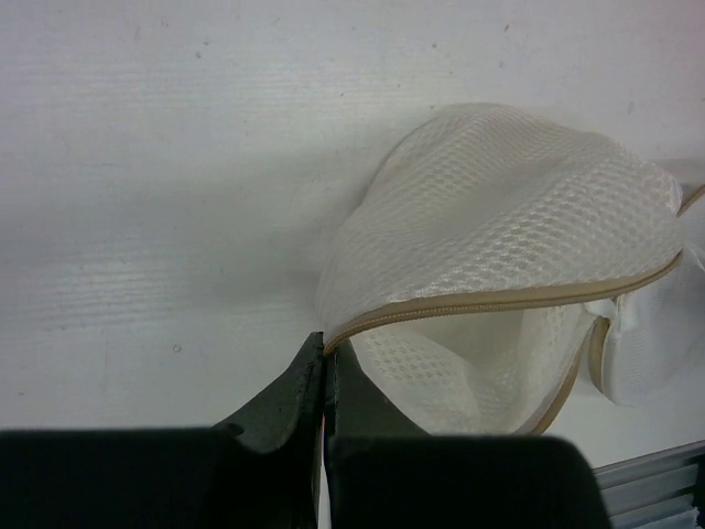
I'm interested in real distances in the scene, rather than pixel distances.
What is the direct line distance between pixel column 429, row 328 and pixel column 320, row 205?
Answer:
Roughly 8.8 cm
In this picture, how far from the camera is pixel column 46, row 162?
Answer:
Roughly 18.7 cm
Between pixel column 182, row 382 and pixel column 267, row 422, how far is it?
Answer:
Roughly 17.3 cm
Is pixel column 429, row 328 less than 10 cm out from the lens?
Answer:
No
What is the direct line distance between pixel column 46, row 162 and pixel column 348, row 55?
Answer:
Roughly 14.7 cm
Between pixel column 182, row 382 and pixel column 267, row 422, which is further from where the shot was taken?
Answer:
Pixel column 182, row 382
